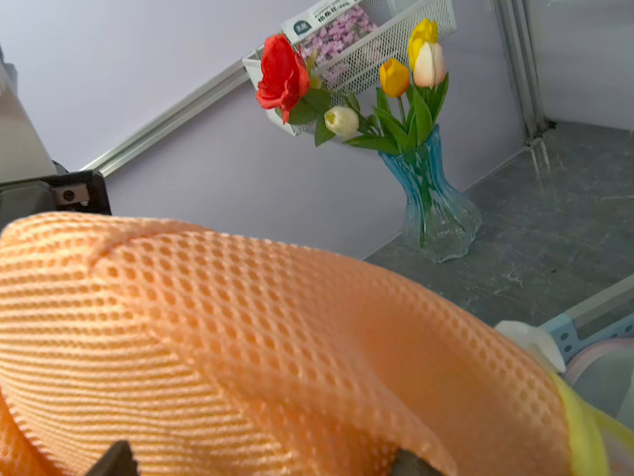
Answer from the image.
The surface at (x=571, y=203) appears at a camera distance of 0.633 meters.
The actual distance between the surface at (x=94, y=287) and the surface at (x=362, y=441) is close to 0.070 meters.
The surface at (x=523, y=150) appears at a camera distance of 0.824 meters.
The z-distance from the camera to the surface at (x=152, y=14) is 0.550 meters.
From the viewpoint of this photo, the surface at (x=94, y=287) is 0.083 meters away.
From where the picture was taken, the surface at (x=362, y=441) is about 0.088 meters away.
